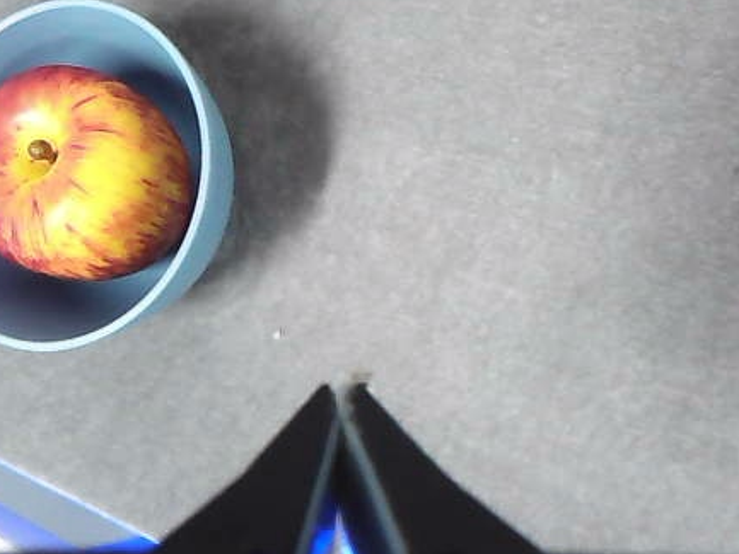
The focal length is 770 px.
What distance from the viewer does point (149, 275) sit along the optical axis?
0.302m

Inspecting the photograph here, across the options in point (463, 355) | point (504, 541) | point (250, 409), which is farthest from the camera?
point (250, 409)

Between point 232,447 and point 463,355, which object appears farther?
point 232,447

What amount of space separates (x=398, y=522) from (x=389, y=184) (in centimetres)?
20.7

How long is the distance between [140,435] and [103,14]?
16.1 cm

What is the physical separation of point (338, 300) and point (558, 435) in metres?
0.090

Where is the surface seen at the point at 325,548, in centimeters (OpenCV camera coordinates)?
(-0.6, 3.7, 10.6)

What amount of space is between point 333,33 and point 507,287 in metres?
0.118

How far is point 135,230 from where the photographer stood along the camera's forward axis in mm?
257

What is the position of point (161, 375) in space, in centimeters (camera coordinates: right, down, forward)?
(-8.3, 4.0, 30.6)

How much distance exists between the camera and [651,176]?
0.845ft

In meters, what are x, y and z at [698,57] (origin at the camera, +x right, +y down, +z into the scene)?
(0.108, -0.072, 0.255)

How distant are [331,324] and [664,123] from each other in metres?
0.134

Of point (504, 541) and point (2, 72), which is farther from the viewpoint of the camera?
point (2, 72)

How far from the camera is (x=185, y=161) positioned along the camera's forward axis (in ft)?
0.908

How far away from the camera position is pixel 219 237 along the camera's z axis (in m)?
0.267

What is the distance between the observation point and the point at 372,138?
28.6cm

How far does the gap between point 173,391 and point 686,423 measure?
186mm

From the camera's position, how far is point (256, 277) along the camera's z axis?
0.297 m

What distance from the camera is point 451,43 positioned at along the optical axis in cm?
28.0

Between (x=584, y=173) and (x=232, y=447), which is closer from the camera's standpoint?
(x=584, y=173)

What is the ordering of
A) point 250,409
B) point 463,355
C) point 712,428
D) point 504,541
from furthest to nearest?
point 250,409 → point 463,355 → point 712,428 → point 504,541

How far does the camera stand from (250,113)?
0.302 meters
